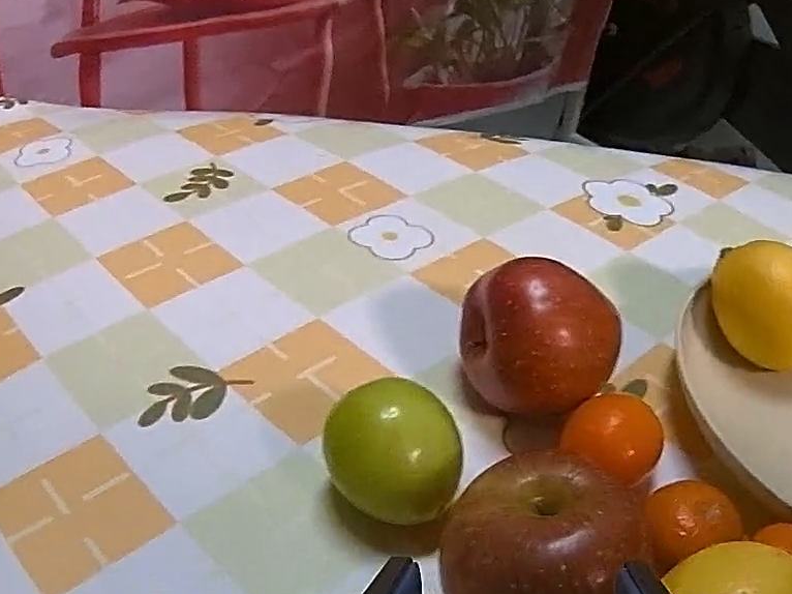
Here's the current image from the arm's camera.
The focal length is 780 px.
(1) Would the yellow lemon at (x=773, y=295) be left of centre in a horizontally flipped copy of this image?
Solution: yes
(2) What sign is the exercise bike at (x=681, y=61)'s horizontal offset from centre if rightward counts as positive, negative or positive?
Solution: positive
(3) Is a small leftward camera yaw a good way to centre the exercise bike at (x=681, y=61)?
Solution: no
(4) If you cropped rows off the top of the photo one at a time, which of the exercise bike at (x=681, y=61) or the red apple at (x=538, y=332) would disappear first?
Solution: the exercise bike
(5) Once the image is turned upside down by a half-turn rotation, is the yellow lemon at (x=773, y=295) on the left or right of the red apple at (x=538, y=332)?
Solution: left
(6) If the image were displayed upside down on a monitor, which of the red apple at (x=538, y=332) or the green fruit at (x=388, y=435) would a viewer see further up the screen?
Solution: the green fruit
